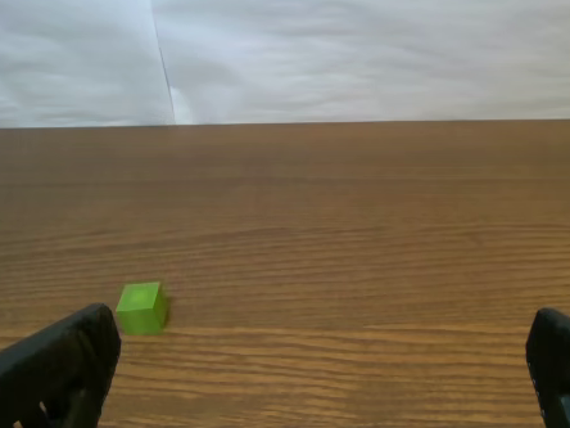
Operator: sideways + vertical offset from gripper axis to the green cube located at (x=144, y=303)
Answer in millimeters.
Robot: 128 to the left, then 132 down
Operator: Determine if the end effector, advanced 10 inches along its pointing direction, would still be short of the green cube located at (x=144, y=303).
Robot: no
